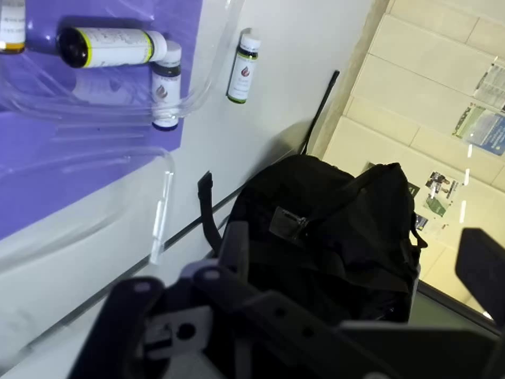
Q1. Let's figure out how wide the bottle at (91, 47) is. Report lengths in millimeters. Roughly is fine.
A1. 24

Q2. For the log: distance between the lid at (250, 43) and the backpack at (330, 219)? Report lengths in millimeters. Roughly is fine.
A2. 312

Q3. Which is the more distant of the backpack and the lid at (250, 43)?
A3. backpack

